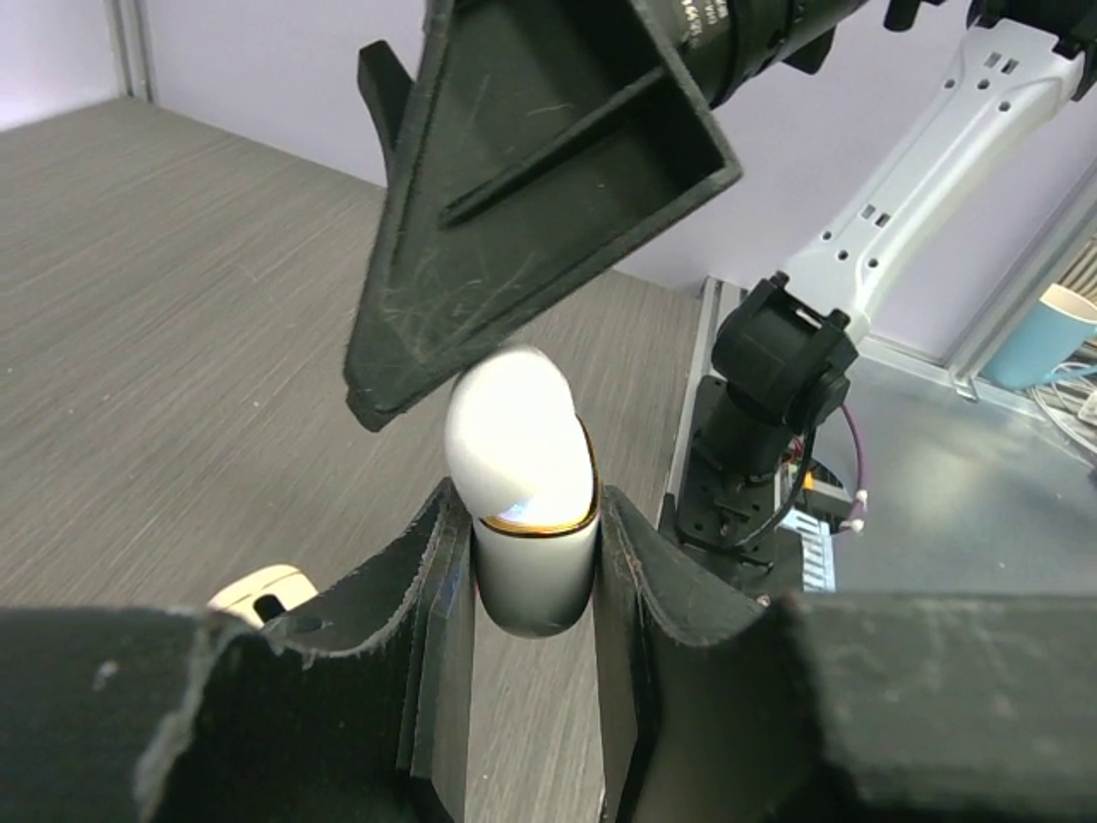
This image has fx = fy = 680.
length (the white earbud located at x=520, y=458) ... 0.052 meters
